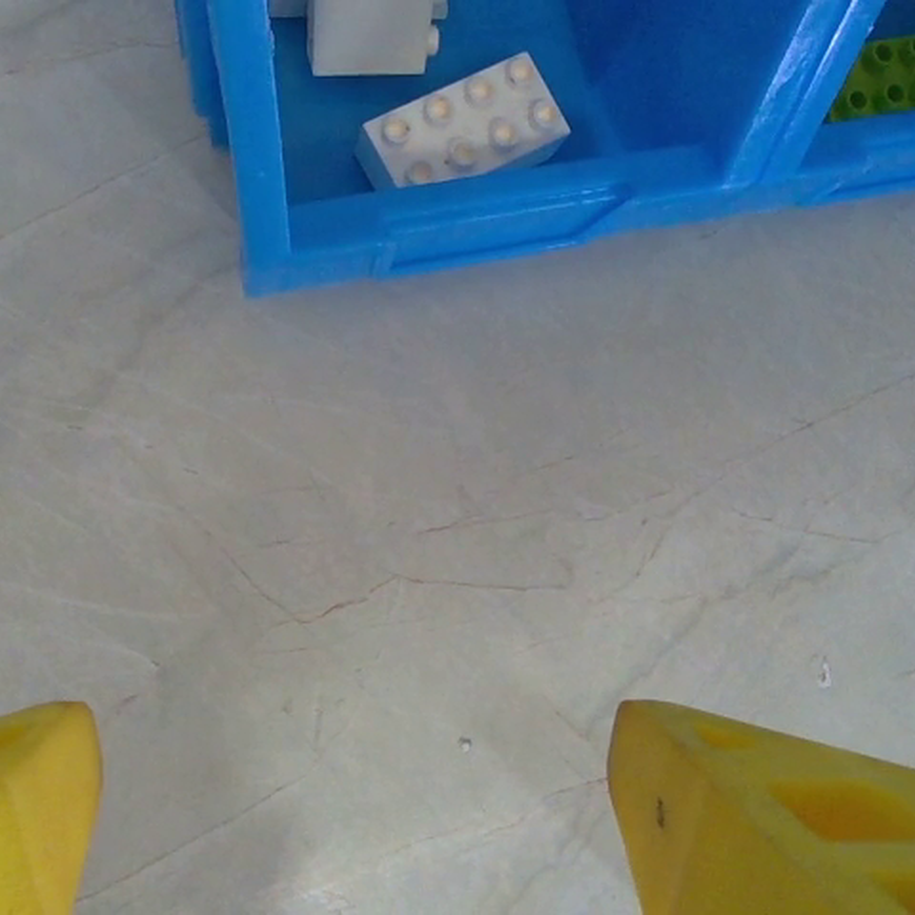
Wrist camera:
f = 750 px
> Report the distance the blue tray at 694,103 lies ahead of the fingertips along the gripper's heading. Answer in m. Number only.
0.176
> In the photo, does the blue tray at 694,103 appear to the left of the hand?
no
